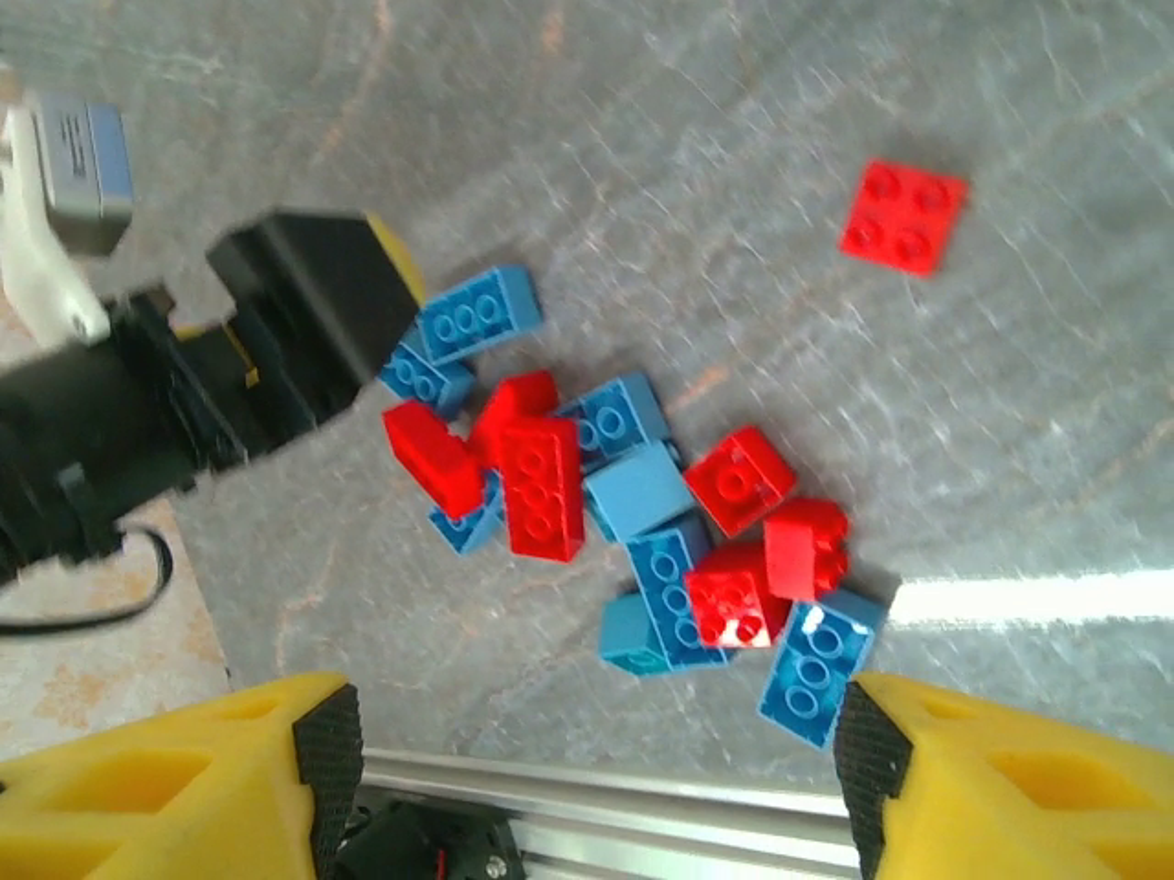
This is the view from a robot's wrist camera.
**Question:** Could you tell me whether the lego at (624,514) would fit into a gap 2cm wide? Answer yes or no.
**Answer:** no

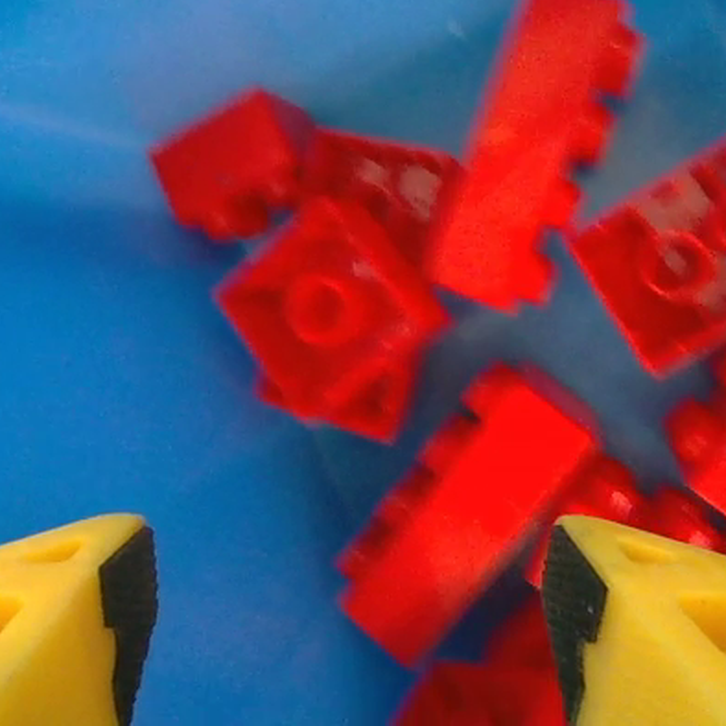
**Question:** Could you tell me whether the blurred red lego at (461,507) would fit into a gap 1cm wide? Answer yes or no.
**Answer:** no

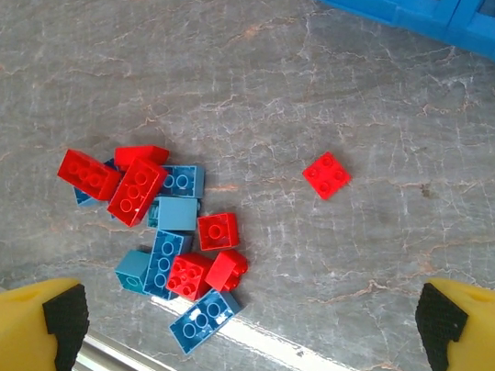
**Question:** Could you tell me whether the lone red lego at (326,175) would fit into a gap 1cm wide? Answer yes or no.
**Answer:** no

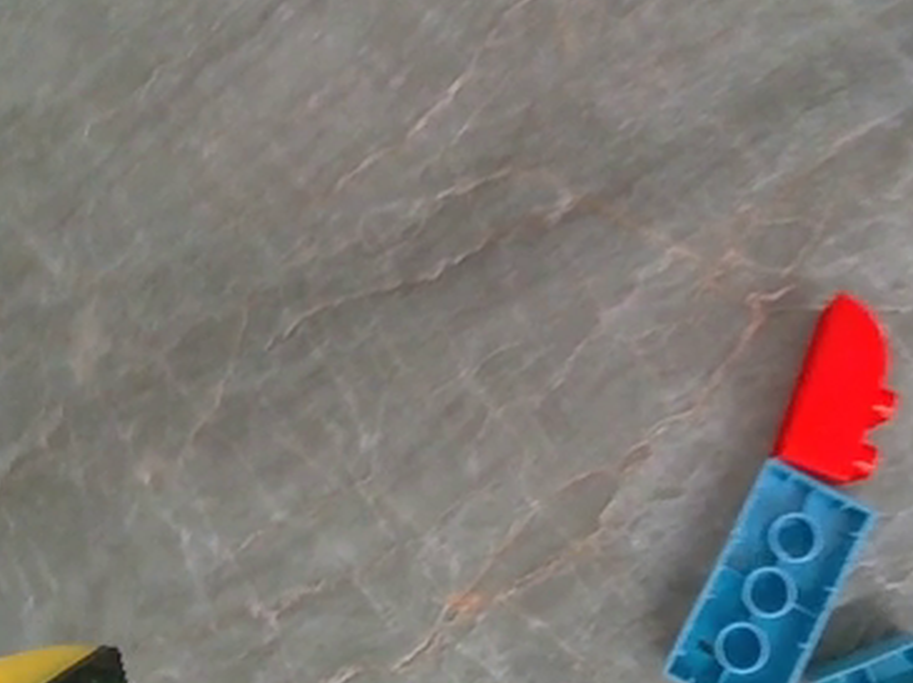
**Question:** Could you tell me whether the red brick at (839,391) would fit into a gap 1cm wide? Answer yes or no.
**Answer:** no

